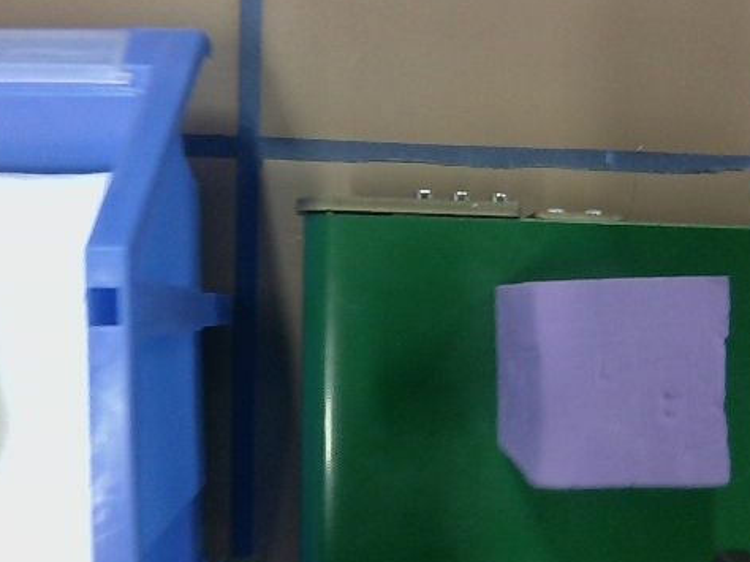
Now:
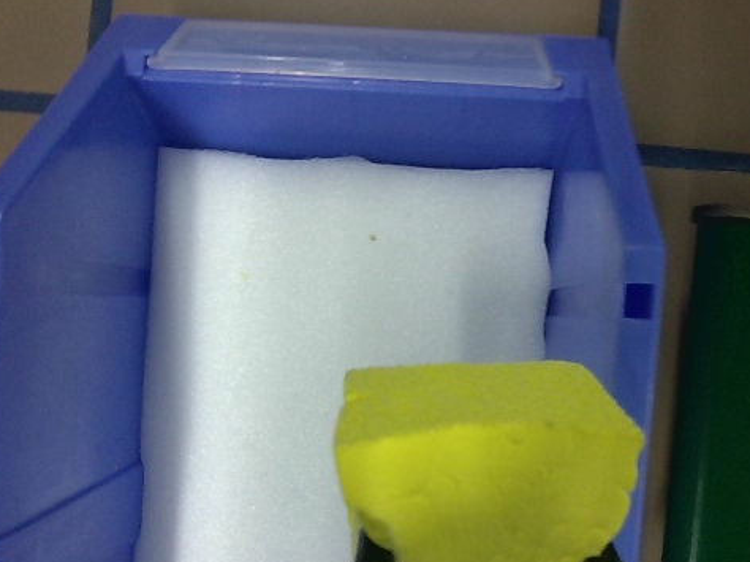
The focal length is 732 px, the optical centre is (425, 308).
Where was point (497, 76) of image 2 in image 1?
[61, 73]
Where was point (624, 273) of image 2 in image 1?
[88, 276]
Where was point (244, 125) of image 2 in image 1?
out of view
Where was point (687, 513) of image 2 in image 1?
[305, 526]
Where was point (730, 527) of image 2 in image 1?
[347, 537]
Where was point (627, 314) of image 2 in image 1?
[93, 321]
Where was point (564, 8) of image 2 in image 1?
[203, 1]
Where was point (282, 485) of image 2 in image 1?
out of view
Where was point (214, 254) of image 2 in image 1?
out of view
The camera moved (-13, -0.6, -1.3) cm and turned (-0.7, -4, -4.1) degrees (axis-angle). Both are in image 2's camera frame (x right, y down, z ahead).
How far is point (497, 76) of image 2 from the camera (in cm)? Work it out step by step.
Match in image 1: (61, 73)
Lens distortion: small
Without the rotation = (61, 73) rotated by (0.7, 4, 4.1) degrees = (139, 47)
Disparity in x = 139 − 497 = -358 px
Pixels from centre = 139 − 425 = -286 px
Depth = (focal length × move right − pixels from centre × move ahead) ÷ disparity = (732 × (-13) − (-286) × (-1.3)) ÷ (-358) = (-9516 − 371.8) ÷ (-358) = -9887.8 ÷ (-358) = 27.6 cm
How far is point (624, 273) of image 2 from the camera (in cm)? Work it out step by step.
Match in image 1: (88, 276)
Lens distortion: small
Without the rotation = (88, 276) rotated by (0.7, 4, 4.1) degrees = (151, 247)
Disparity in x = 151 − 624 = -473 px
Pixels from centre = 151 − 425 = -274 px
Depth = (focal length × move right − pixels from centre × move ahead) ÷ disparity = (732 × (-13) − (-274) × (-1.3)) ÷ (-473) = (-9516 − 356.2) ÷ (-473) = -9872.2 ÷ (-473) = 20.9 cm
